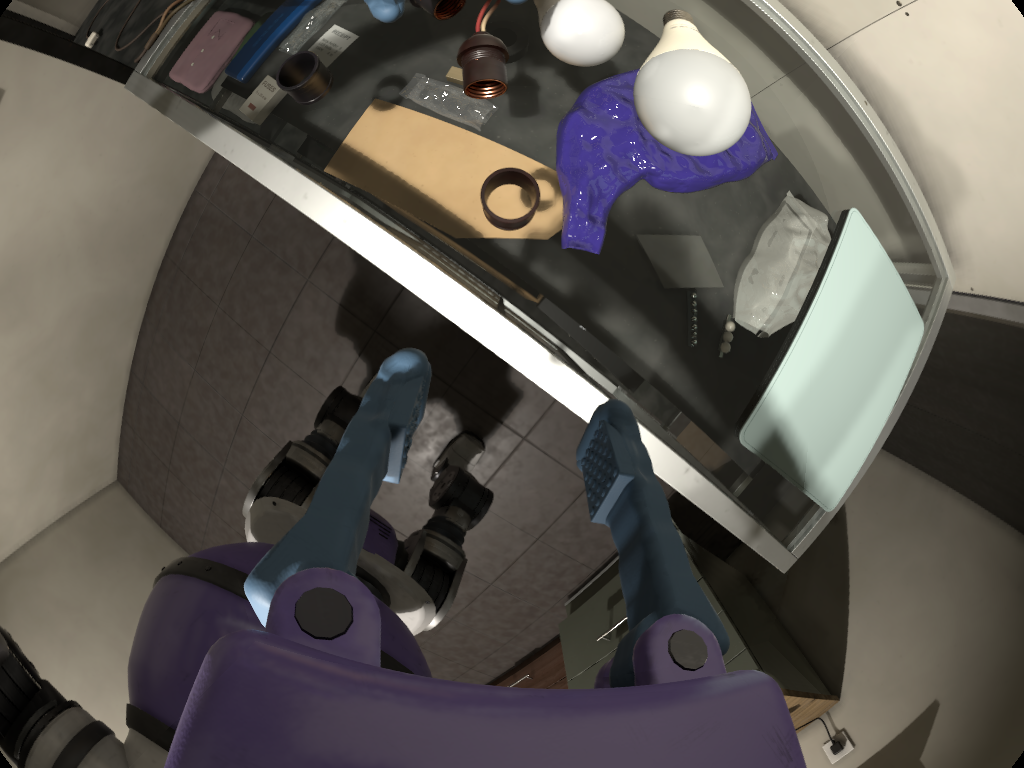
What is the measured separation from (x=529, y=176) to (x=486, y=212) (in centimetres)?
3.5

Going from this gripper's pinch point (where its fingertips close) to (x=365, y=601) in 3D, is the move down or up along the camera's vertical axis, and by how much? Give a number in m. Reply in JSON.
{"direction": "down", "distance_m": 0.024}

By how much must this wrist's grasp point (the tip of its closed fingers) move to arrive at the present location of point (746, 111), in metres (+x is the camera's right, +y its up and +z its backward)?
(0.148, 0.181, -0.027)

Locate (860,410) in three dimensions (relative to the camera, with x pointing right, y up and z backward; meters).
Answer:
(0.363, -0.028, -0.277)

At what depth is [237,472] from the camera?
4.152ft

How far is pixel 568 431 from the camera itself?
1248 mm

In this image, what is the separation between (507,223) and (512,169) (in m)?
0.036

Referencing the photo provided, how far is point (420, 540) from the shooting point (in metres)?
0.720

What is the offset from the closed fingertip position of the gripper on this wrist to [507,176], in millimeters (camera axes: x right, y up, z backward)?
(-2, 144, -85)

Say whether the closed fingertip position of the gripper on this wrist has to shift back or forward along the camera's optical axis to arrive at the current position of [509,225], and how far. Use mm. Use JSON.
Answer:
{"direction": "forward", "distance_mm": 95}

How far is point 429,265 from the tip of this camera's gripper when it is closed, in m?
0.160

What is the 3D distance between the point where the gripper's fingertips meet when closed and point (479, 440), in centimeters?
111.2

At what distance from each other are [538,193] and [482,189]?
0.035 meters

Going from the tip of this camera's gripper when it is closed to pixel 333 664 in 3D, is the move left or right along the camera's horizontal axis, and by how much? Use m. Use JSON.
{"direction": "left", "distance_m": 0.019}

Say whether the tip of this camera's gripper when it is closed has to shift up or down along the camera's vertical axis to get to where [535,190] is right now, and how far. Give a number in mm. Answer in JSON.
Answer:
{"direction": "up", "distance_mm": 130}

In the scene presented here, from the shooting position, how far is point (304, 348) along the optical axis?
115.4 cm

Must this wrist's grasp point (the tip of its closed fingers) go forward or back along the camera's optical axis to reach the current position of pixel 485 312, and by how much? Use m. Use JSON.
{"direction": "forward", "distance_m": 0.126}

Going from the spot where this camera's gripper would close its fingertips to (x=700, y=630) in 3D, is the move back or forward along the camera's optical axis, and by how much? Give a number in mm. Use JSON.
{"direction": "back", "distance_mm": 77}

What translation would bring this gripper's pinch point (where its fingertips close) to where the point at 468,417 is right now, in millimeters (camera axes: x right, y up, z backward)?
(-140, -99, -1091)

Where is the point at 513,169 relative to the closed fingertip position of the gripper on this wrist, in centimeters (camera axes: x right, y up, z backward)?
(0.2, 14.3, -7.4)
